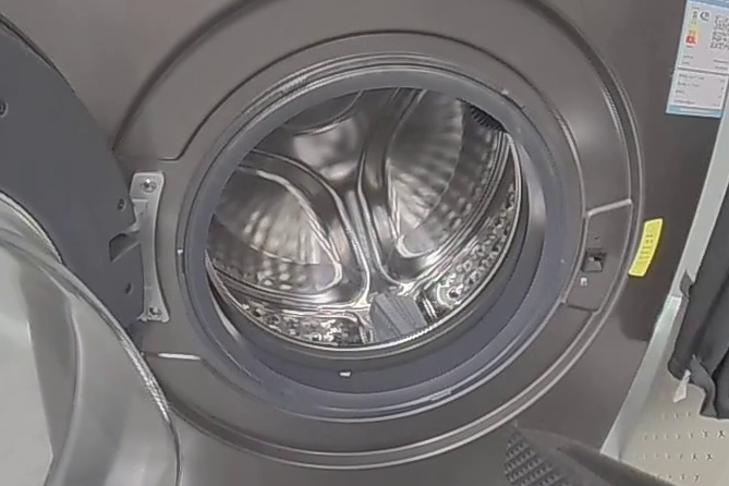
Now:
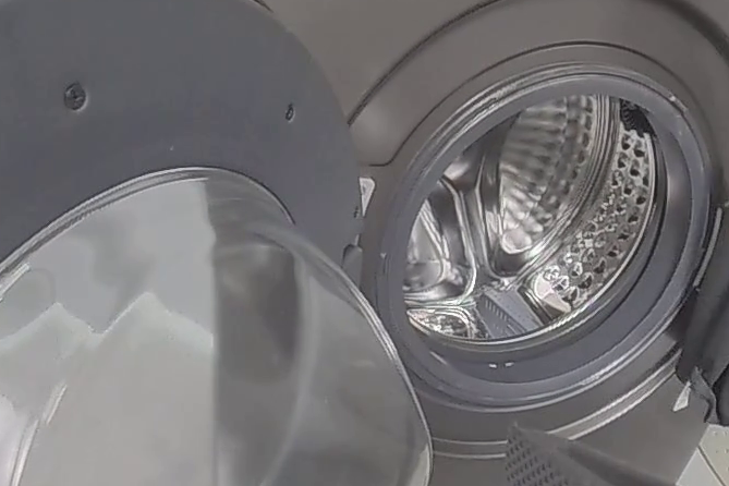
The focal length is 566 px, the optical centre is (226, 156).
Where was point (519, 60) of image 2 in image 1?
[313, 50]
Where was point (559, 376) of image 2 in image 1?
[402, 389]
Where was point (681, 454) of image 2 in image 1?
hidden
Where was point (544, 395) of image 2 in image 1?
[385, 407]
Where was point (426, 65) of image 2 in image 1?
[207, 57]
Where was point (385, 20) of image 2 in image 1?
[155, 11]
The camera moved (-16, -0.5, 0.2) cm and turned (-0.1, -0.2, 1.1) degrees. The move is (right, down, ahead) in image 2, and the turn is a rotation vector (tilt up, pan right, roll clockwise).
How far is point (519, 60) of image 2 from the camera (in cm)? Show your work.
In image 1: (313, 50)
Lens distortion: too large to triangulate
Depth by eye ~ 39.7 cm
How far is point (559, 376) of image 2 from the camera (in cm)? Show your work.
In image 1: (402, 389)
Lens distortion: too large to triangulate
Depth by eye ~ 49.0 cm
